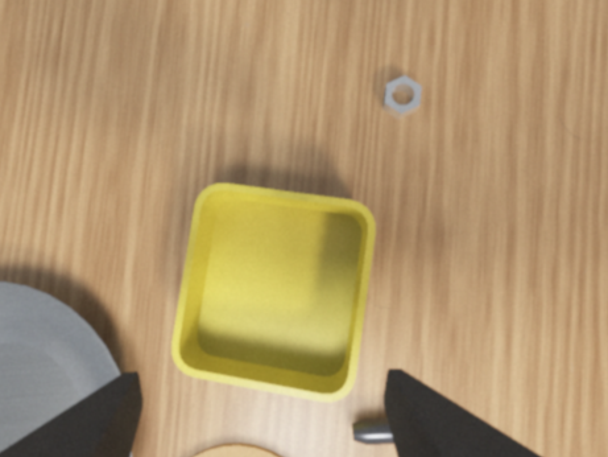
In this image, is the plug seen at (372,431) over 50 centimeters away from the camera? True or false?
False.
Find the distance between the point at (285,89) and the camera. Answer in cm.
25.1 centimeters.
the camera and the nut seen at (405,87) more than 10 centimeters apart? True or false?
True.
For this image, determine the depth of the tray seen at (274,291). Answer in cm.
23.9 centimeters.
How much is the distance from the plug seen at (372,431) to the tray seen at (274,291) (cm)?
9.0 centimeters.
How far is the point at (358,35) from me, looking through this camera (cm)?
25.2 centimeters.
